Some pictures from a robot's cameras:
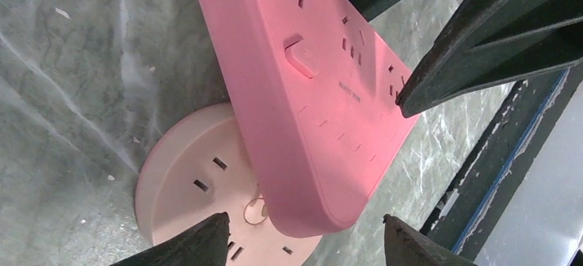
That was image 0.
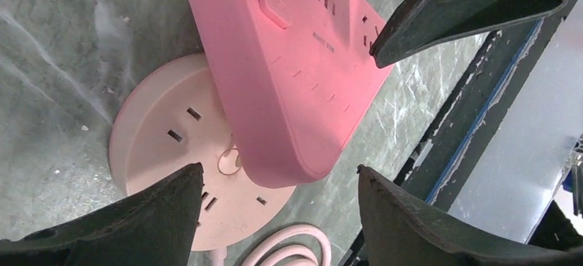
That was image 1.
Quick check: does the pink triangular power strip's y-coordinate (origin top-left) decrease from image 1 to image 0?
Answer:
No.
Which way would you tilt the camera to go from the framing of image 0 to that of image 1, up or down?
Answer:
Down.
